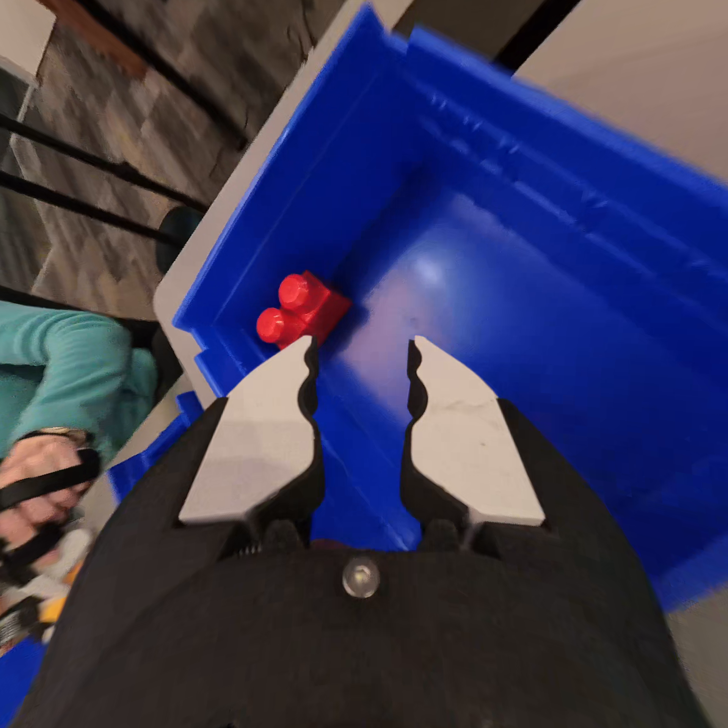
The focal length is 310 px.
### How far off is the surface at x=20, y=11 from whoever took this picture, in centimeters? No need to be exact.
215 cm

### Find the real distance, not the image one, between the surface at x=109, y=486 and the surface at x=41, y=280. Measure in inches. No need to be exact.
109 in

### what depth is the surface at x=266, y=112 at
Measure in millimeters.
1361 mm

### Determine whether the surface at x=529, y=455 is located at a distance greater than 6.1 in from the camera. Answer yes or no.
no

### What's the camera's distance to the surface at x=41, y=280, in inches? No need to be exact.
93 in

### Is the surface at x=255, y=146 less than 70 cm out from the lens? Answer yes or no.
yes

